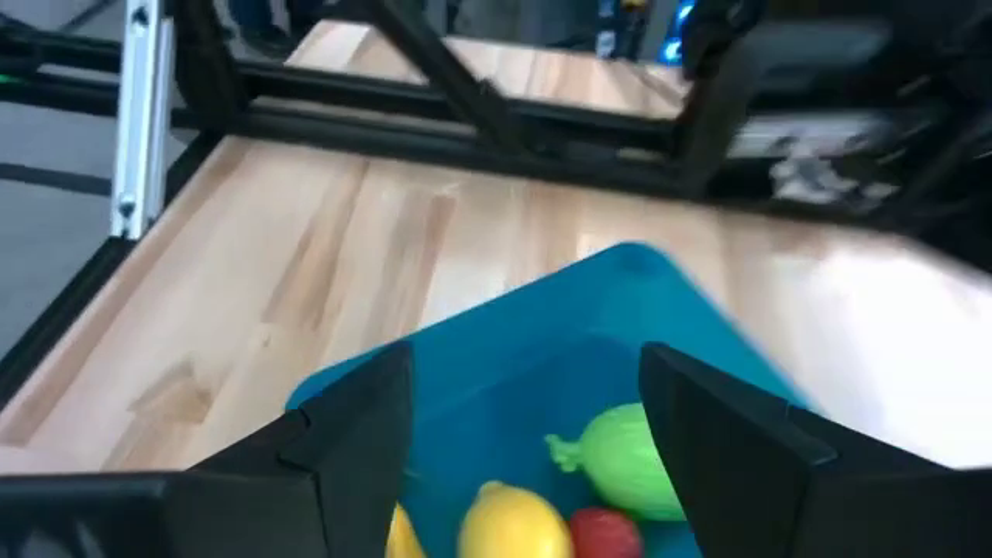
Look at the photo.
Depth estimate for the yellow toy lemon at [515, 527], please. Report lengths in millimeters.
Around 186 millimetres.

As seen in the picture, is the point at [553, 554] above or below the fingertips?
In the picture, the point at [553, 554] is below the fingertips.

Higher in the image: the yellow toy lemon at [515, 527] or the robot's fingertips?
The robot's fingertips are higher in the image.

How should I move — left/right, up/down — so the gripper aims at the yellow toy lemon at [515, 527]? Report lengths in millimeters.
Move 2 millimetres to the left and 97 millimetres down.

